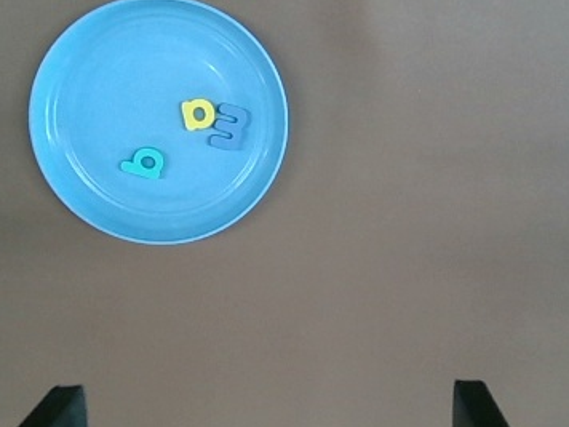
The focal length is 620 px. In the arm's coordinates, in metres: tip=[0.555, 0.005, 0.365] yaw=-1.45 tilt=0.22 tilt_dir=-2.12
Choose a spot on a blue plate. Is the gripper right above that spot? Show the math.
Blue plate: at (112, 85)
Spot straight below the gripper: (224, 140)
Gap right in the image ≈ -0.086 m
Gap up in the image ≈ 0.049 m
Image right, in the arm's axes = (cos(yaw), sin(yaw)) = (cos(-1.45), sin(-1.45)) = (0.121, -0.993)
Image up, in the arm's axes = (-sin(yaw), cos(yaw)) = (0.993, 0.121)
Move = gap right × image right + gap up × image up = -0.086 × (0.121, -0.993) + 0.049 × (0.993, 0.121) = (0.038, 0.091) m
Goal = tip + move = (0.555, 0.005) + (0.038, 0.091) = (0.593, 0.096) m
Distance to move = √(0.038² + 0.091²) = 0.099 m
Lined up (within 0.02 m)? 0.099 ≥ 0.02, so no
